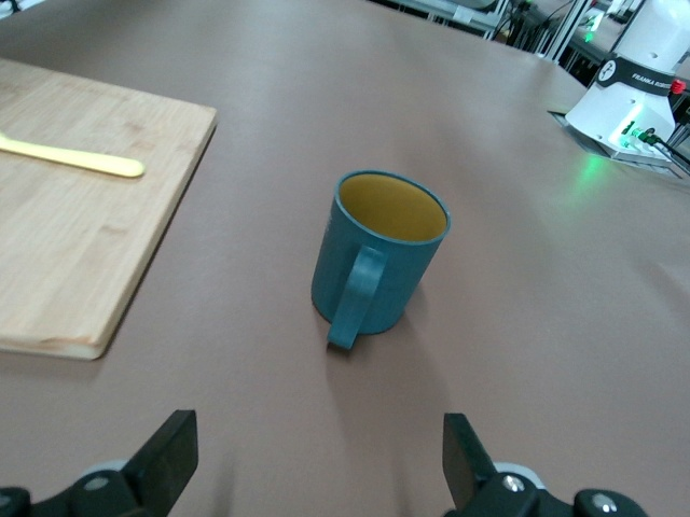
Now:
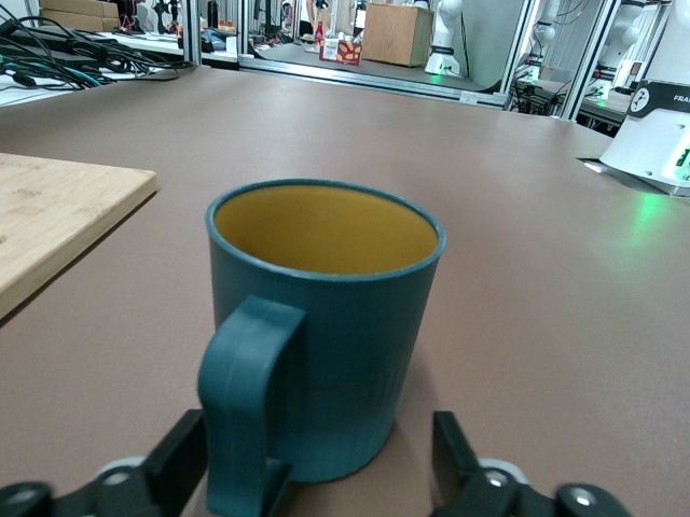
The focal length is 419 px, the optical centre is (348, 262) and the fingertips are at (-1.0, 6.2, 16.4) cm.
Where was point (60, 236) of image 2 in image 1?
[179, 170]
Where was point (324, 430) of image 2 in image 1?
[378, 308]
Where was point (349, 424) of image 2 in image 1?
[390, 307]
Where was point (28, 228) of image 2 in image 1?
[154, 162]
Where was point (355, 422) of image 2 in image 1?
[392, 307]
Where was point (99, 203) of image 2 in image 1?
[190, 140]
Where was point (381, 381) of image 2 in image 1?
[406, 289]
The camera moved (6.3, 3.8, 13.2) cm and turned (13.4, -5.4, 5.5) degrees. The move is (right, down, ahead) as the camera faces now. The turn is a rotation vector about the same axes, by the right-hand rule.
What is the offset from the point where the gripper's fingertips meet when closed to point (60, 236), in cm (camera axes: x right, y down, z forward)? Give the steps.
Match in image 1: (179, 170)
Lens distortion: small
Corrected for the turn = (179, 170) rotated by (-13.4, 5.4, -5.5) degrees = (223, 285)
Shift in x = 223 - 60 = 163 px
Pixels from centre = 223 - 348 = -125 px
Depth = (focal length * move right - pixels from centre * move ahead) / shift = (419 * 6.3 - (-125) * 13.2) / 163 = (2639.7 - (-1650)) / 163 = 4289.7 / 163 = 26.3 cm
Right of the camera ~ -18.3 cm
Down from the camera ~ -1.7 cm
From the fingertips = (right, down, depth) - fingertips = (-18.3, -1.7, 26.3) - (-1.0, 6.2, 16.4) = (-17.3, -7.9, 9.9) cm
If I closed now, would that point be between the fingertips? no
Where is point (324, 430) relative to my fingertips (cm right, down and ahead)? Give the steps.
Match in image 1: (378, 308)
Lens distortion: small
Corrected for the turn = (378, 308) rotated by (-13.4, 5.4, -5.5) degrees = (431, 408)
Shift in x = 431 - 324 = 107 px
Pixels from centre = 431 - 348 = 83 px
Depth = (focal length * move right - pixels from centre * move ahead) / shift = (419 * 6.3 - 83 * 13.2) / 107 = (2639.7 - 1095.6) / 107 = 1544.1 / 107 = 14.4 cm
Right of the camera = (x - centre x) * depth / focal length = (324 - 348) * 14.4 / 419 = -0.8 cm
Down from the camera = (y - centre y) * depth / focal length = (430 - 262) * 14.4 / 419 = 5.8 cm
From the fingertips = (right, down, depth) - fingertips = (-0.8, 5.8, 14.4) - (-1.0, 6.2, 16.4) = (0.2, -0.4, -2.0) cm
If I closed now, would that point be between the fingertips? yes
